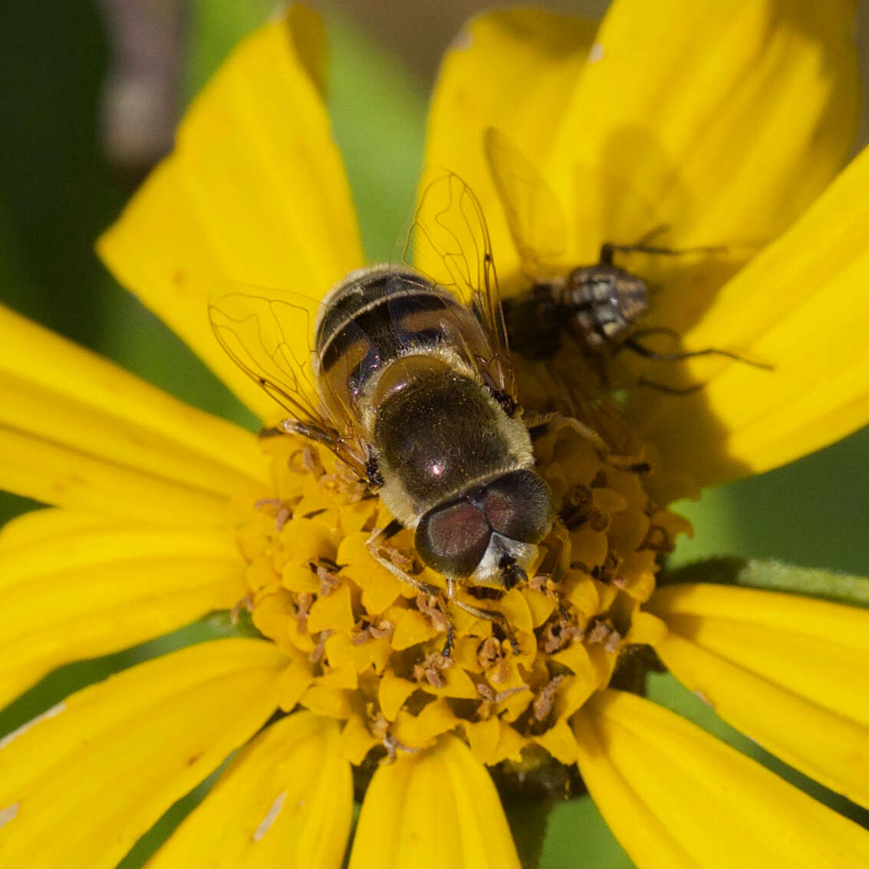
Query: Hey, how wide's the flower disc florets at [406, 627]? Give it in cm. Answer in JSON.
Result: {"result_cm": 1.3}
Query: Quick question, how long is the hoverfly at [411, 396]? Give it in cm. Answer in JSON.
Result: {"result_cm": 1.4}
